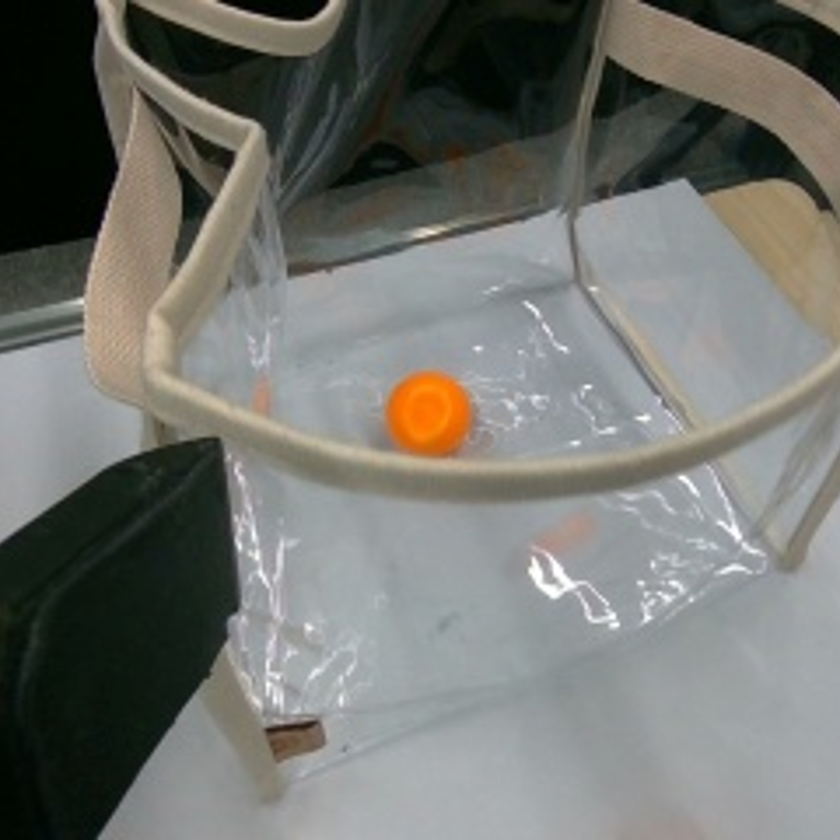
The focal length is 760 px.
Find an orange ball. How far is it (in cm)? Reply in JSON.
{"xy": [428, 411], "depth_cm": 35.6}
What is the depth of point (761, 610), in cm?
34.0
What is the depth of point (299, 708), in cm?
30.3
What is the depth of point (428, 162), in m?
0.371
